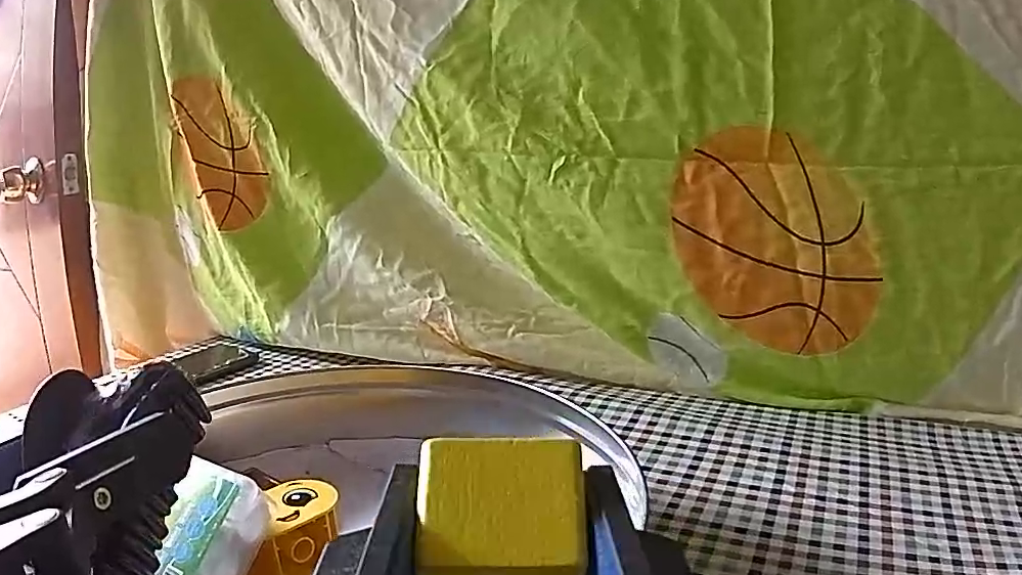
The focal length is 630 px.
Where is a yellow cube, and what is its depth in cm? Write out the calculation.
Location: (498, 504)
Endpoints: (417, 522), (584, 522)
Size in pixels = 584 - 417 = 167 px
Real size ≈ 2.8 cm
Depth = focal length * real size / size in pixels = 630 * 2.8 / 167 = 10.6 cm
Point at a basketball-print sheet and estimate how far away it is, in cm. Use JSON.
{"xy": [788, 10], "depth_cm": 35.4}
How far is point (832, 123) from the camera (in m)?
0.363
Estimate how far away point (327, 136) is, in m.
0.542
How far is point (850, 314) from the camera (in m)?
0.393
